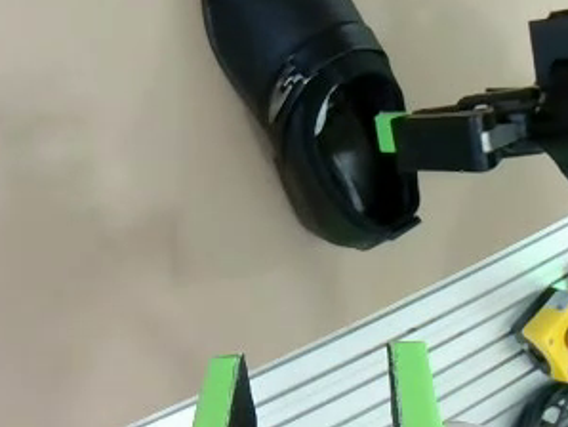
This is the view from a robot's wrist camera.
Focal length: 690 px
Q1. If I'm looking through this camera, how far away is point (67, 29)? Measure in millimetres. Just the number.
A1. 435

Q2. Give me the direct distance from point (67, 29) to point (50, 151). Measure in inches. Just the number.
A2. 3.2

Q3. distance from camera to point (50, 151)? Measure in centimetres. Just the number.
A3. 43.9

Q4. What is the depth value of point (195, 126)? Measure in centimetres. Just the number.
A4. 47.3

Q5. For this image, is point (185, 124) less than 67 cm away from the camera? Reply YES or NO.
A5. YES

